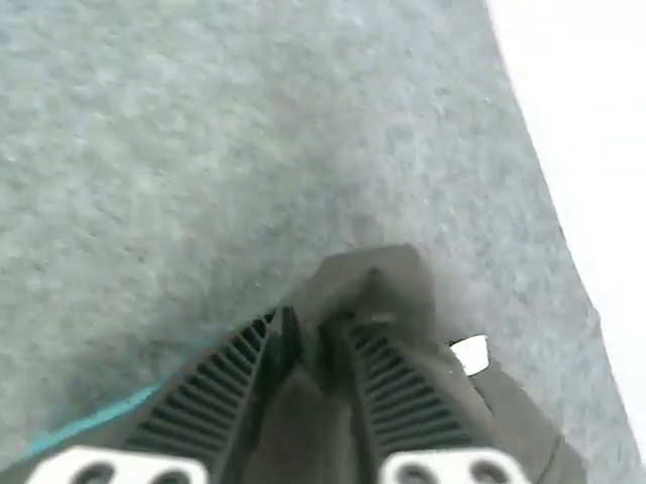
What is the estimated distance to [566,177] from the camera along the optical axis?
310 millimetres

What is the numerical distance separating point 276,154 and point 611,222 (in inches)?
9.13

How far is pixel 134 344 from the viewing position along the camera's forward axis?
0.184 m

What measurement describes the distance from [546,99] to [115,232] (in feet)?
0.937

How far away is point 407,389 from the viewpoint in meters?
0.094

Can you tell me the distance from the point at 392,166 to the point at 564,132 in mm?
144

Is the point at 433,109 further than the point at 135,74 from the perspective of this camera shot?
Yes

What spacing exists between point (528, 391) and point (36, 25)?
30.1 centimetres

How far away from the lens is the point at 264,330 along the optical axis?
0.391 ft

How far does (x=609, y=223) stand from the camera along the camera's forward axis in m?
0.306

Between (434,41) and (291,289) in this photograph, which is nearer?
(291,289)

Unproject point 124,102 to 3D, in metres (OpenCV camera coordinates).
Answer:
(-0.093, -0.063, 0.204)

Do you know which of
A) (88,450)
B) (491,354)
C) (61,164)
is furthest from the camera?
(491,354)

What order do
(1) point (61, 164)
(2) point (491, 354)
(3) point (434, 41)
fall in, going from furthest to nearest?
1. (3) point (434, 41)
2. (2) point (491, 354)
3. (1) point (61, 164)

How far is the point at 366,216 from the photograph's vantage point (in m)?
0.238

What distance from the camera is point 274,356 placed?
0.387 ft

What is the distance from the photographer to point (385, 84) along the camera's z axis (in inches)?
10.37

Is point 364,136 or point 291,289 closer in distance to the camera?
point 291,289

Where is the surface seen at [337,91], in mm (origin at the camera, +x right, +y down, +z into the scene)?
(3, -83, 249)

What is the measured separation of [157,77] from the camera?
0.213 metres

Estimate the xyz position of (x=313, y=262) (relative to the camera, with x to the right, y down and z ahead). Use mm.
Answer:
(-9, 10, 221)

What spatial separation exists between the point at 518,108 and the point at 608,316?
0.479 ft

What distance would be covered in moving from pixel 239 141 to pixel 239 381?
147 mm
